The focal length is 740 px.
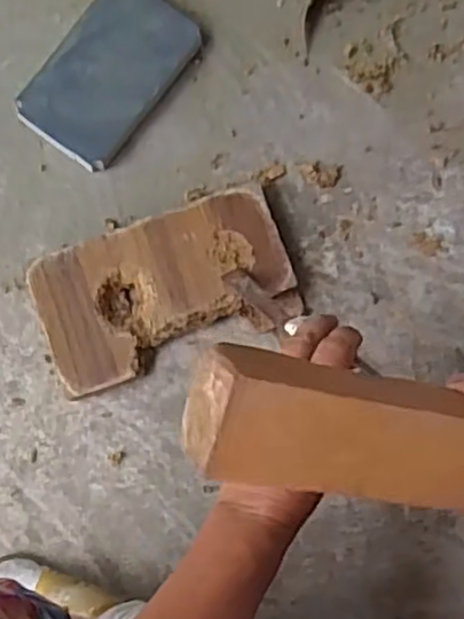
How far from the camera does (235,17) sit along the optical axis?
0.69m

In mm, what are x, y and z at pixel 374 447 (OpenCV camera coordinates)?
(68, 67, 355)

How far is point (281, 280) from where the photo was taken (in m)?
0.64

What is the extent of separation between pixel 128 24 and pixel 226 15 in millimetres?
88

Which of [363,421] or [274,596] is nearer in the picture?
[363,421]

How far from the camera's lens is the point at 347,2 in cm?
69.8

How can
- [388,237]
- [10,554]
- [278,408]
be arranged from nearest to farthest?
[278,408], [10,554], [388,237]

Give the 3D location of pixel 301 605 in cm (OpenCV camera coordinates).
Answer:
(6.0, 25.0, 60.3)

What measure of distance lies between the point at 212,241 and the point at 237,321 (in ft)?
0.23

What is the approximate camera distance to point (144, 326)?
627 mm

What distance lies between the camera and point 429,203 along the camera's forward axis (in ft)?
2.22

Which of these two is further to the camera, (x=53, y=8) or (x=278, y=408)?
(x=53, y=8)

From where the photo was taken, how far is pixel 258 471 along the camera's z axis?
1.099ft

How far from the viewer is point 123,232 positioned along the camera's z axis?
2.077 feet

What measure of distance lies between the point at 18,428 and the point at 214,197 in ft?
0.85

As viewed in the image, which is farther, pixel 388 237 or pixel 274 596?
pixel 388 237

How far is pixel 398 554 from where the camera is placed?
0.62m

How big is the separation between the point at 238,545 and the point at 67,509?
10.09 inches

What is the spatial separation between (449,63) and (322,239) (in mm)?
186

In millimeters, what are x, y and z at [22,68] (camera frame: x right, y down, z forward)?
(-190, -215, 677)

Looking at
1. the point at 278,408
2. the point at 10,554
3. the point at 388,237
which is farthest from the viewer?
the point at 388,237

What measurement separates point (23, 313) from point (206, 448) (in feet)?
1.19

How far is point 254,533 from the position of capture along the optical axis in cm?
40.9
